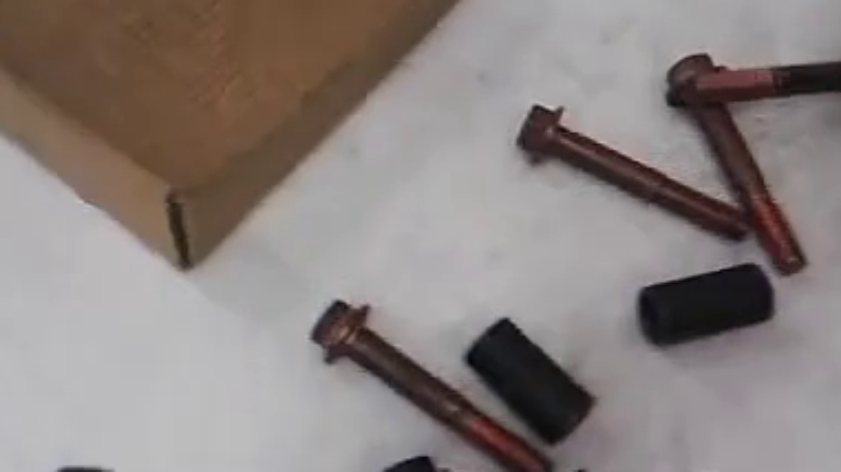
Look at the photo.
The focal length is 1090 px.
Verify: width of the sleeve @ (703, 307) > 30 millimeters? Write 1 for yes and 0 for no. 0
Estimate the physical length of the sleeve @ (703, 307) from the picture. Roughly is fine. 4 centimeters
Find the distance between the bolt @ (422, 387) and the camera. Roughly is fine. 29 centimeters
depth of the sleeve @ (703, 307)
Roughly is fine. 30 centimeters
